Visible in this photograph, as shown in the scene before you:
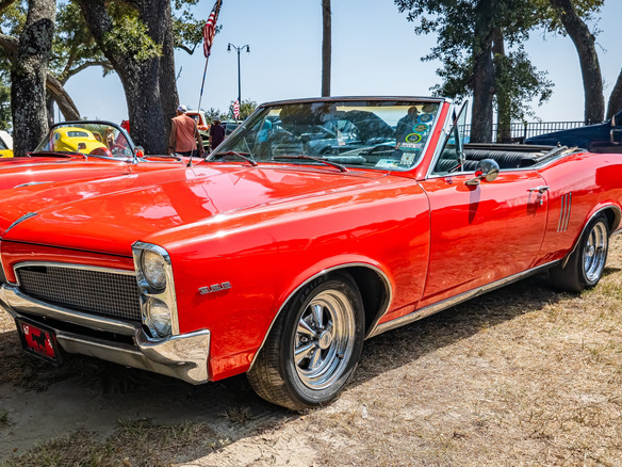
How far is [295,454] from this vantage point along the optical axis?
272 cm

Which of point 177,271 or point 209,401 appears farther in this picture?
point 209,401

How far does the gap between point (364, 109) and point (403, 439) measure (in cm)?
204

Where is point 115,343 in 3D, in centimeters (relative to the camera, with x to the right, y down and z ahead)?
(-80, 45, 258)

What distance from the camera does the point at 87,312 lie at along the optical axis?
2.67 meters

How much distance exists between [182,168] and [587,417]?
2699 millimetres

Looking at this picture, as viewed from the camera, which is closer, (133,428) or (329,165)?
(133,428)

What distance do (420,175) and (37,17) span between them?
9217 millimetres

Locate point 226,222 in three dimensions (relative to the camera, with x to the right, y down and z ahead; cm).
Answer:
(-35, -5, 265)

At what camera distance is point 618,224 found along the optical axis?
5.47m

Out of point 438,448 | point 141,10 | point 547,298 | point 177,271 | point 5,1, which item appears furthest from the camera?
point 5,1

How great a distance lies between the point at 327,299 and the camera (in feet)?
10.1

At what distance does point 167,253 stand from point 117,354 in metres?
0.53

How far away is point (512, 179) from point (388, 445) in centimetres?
209

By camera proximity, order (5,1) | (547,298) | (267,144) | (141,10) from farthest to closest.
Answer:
1. (5,1)
2. (141,10)
3. (547,298)
4. (267,144)

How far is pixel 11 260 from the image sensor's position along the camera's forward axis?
114 inches

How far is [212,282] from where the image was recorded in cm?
247

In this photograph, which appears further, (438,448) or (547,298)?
(547,298)

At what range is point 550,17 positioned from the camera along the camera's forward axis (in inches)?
824

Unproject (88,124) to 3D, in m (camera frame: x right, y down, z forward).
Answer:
(-2.40, -1.18, 6.86)

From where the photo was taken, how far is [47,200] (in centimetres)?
325

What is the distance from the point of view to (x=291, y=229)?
2768 mm

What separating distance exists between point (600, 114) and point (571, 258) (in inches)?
547
